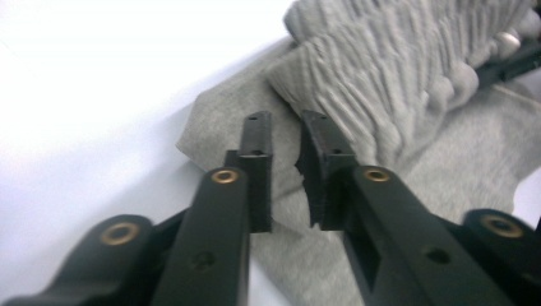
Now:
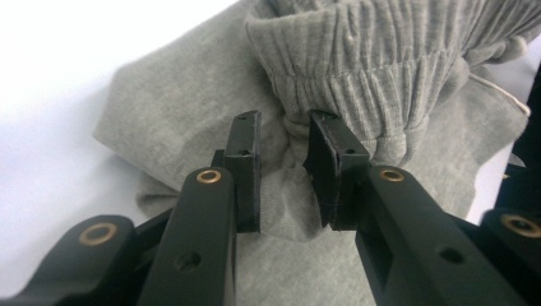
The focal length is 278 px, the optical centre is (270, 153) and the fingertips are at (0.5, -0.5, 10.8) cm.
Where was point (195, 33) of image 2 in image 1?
[256, 65]
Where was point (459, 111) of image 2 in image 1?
[495, 128]
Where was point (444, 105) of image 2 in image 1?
[476, 121]
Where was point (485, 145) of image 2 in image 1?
[524, 161]
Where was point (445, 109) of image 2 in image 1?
[479, 125]
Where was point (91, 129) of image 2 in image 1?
[175, 141]
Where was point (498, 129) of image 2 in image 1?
[537, 145]
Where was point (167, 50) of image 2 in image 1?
[234, 79]
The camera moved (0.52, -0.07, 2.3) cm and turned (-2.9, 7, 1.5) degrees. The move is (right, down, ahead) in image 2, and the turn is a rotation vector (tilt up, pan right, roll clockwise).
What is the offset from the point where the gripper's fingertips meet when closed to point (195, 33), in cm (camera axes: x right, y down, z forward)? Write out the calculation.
In image 1: (256, 65)
Lens distortion: small
With the camera's turn undone = (256, 65) rotated by (2.9, -7, -1.5) degrees = (218, 49)
Parallax in x = 218 - 195 = 23 px
Pixels from centre = 218 - 270 = -52 px
Depth = (focal length × move right - pixels from centre × move ahead) / parallax = (278 × 0.52 - (-52) × 2.3) / 23 = (144.56 - (-119.6)) / 23 = 264.16 / 23 = 11.5 cm
Right of the camera = (x - centre x) × depth / focal length = (195 - 270) × 11.5 / 278 = -3.1 cm
Down from the camera = (y - centre y) × depth / focal length = (33 - 153) × 11.5 / 278 = -5.0 cm
From the fingertips = (right, down, depth) - fingertips = (-3.1, -5.0, 11.5) - (0.5, -0.5, 10.8) = (-3.6, -4.5, 0.7) cm
Between the fingers? no
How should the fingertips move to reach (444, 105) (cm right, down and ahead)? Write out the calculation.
In image 1: (476, 121)
Lens distortion: small, but there's too little parallax to triangulate reliably
Estimated depth ≈ 19.1 cm
Right of the camera ≈ 12.1 cm
Down from the camera ≈ -3.4 cm
From the fingertips = (right, down, depth) - fingertips = (12.1, -3.4, 19.1) - (0.5, -0.5, 10.8) = (11.6, -2.9, 8.3) cm
Between the fingers? no
